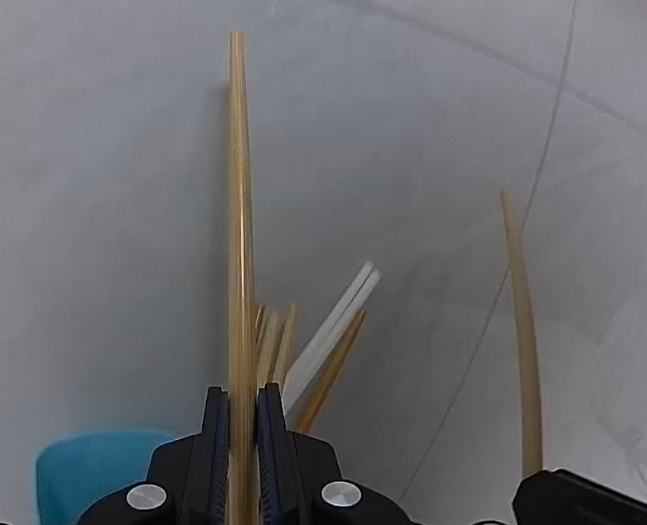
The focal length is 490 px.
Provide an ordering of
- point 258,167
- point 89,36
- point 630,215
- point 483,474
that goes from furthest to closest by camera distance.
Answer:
point 483,474
point 630,215
point 258,167
point 89,36

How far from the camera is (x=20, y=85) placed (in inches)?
5.45

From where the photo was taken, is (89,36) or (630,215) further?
(630,215)

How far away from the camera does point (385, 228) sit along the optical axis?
0.194 metres

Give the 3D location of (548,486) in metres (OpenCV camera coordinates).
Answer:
(0.066, 0.060, 0.117)

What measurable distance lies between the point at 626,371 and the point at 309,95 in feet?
0.892

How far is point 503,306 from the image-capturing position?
22.6 centimetres

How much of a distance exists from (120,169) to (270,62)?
0.065m

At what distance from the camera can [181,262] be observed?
0.595 ft

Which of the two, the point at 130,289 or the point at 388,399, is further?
the point at 388,399

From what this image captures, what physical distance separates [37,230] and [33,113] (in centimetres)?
4.5

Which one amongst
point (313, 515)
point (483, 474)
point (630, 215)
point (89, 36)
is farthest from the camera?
point (483, 474)

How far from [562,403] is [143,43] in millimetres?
295

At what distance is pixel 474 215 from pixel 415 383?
8.8 cm

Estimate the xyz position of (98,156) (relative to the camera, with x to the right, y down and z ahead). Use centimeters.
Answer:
(-7.8, -3.8, 15.7)

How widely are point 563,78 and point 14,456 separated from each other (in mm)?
323

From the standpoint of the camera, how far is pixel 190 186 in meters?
0.169

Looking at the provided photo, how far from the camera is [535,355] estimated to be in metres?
0.235

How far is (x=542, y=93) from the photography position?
18.4cm

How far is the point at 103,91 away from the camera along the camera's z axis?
5.82 inches

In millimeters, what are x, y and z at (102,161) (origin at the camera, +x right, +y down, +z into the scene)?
(-76, -37, 158)

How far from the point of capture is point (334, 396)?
0.746 feet

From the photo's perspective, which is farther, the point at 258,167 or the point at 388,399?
the point at 388,399
